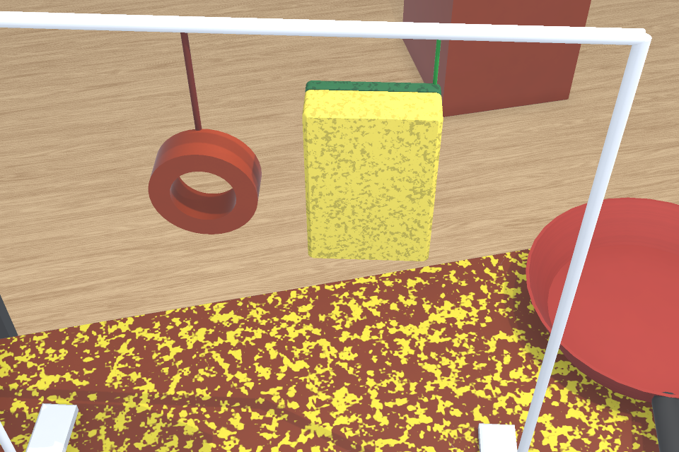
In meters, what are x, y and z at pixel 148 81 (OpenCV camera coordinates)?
(-0.563, -0.427, 2.523)

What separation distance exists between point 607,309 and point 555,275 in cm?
6.1

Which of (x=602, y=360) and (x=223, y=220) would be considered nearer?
(x=223, y=220)

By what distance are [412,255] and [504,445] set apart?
1.116 ft

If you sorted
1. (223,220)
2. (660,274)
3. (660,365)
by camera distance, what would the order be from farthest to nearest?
(660,274), (660,365), (223,220)

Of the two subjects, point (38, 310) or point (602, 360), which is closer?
point (602, 360)

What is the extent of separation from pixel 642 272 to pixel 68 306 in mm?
1414

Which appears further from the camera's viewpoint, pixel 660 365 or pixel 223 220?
pixel 660 365

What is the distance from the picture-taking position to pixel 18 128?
7.776 ft

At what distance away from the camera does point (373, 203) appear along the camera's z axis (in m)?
0.402

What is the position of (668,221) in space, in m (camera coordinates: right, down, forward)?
(0.332, -0.005, 0.862)

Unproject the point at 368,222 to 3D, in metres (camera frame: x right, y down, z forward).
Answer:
(0.014, -0.002, 0.411)

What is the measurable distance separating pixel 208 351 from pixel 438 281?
23.5 centimetres

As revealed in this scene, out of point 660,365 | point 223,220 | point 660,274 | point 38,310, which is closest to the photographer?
point 223,220

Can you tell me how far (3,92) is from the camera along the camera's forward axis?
2.485 meters

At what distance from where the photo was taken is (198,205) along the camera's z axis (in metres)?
0.430

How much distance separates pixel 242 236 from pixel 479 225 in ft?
1.904

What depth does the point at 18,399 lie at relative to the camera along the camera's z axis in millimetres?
752

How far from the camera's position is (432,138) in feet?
1.224

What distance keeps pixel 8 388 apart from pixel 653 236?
63.8cm

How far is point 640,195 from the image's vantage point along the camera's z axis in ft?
7.127

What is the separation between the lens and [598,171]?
1.347ft

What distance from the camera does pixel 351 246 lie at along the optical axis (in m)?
0.424
